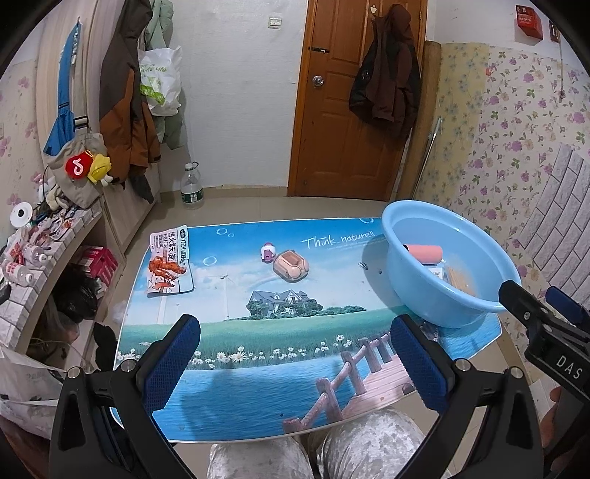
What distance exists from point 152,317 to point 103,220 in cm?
92.7

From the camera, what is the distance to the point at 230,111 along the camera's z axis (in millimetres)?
1282

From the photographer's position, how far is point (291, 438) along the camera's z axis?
0.714 feet

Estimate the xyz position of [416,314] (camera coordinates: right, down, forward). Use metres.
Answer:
(0.170, 0.103, 0.272)

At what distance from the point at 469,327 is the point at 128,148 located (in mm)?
1230

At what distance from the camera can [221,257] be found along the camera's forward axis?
342 mm

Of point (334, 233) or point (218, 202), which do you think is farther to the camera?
point (218, 202)

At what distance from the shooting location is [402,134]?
1388 millimetres

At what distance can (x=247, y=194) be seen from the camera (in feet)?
5.445

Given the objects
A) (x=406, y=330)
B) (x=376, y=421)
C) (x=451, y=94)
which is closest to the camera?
(x=406, y=330)

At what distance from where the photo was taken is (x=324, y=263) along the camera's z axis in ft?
1.158

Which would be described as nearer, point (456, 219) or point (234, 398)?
point (234, 398)

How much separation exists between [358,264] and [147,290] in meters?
0.327

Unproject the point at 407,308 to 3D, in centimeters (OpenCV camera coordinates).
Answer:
(16.1, 9.7, 28.6)

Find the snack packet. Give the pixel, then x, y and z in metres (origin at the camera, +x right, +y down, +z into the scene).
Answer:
(168,263), at (-0.192, 0.035, 0.306)

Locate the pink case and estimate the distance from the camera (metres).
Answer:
[291, 265], 0.304 metres

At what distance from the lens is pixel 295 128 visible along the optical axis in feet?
4.652

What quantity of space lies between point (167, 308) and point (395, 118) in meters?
1.564

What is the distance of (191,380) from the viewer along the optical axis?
0.182m
